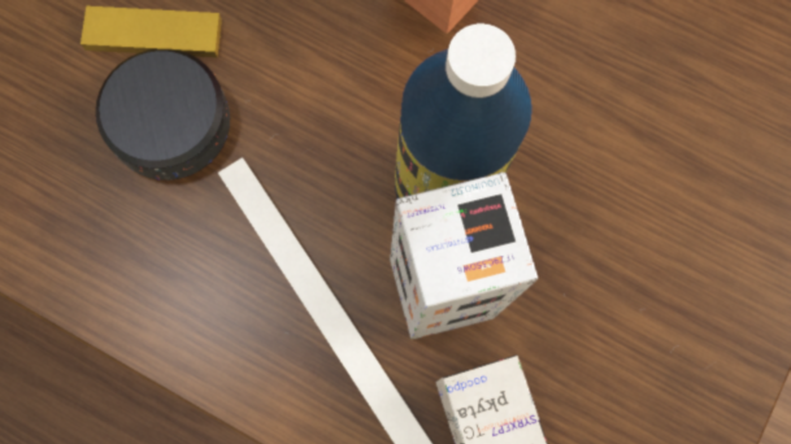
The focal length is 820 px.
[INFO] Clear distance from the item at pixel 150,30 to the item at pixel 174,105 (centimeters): 0.9 centimetres
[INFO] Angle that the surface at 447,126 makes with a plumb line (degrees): 27°
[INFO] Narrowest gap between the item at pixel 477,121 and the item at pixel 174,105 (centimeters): 11.9 centimetres
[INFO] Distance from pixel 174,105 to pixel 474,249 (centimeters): 24.8 centimetres
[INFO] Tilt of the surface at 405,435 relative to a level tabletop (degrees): 0°
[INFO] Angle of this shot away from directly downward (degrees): 14°
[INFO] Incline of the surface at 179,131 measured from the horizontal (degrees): 0°
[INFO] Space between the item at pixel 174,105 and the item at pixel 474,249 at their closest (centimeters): 13.9 centimetres
